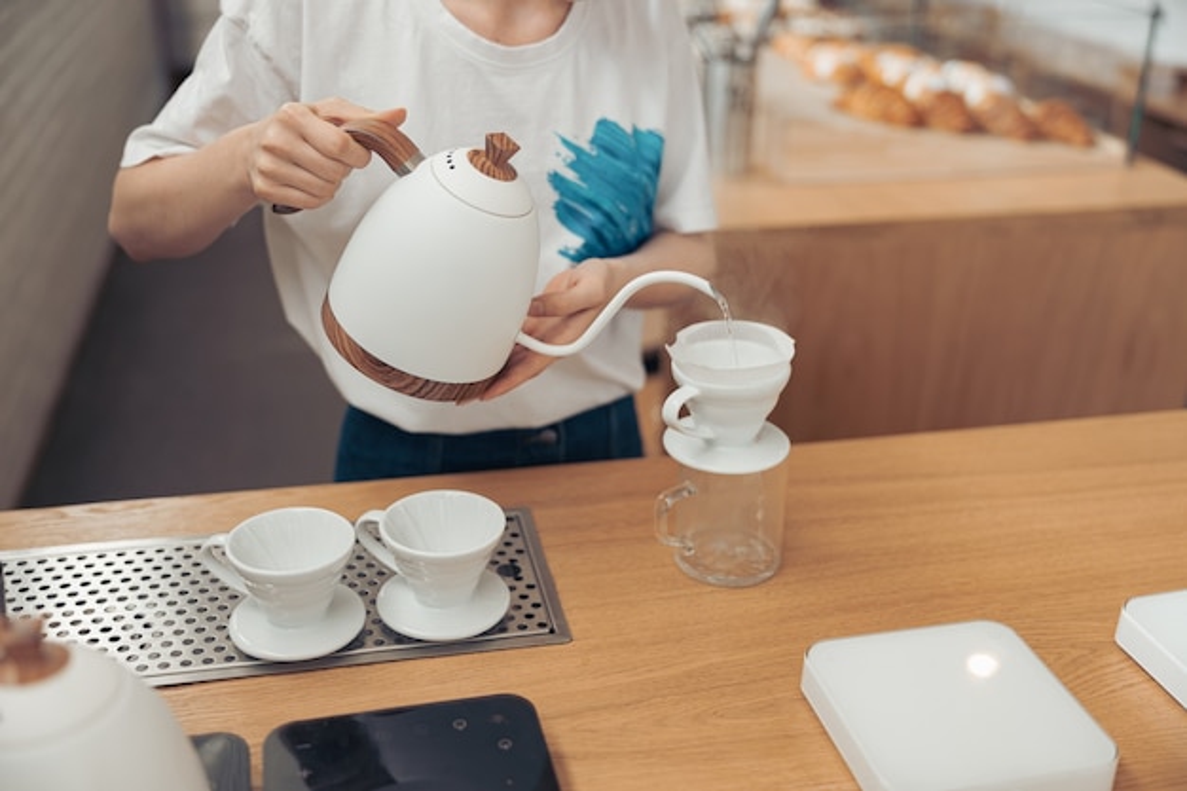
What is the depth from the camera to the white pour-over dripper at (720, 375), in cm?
96.8
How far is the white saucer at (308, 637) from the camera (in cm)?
92.4
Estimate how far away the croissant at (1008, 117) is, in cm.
257.4
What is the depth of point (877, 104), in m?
2.625
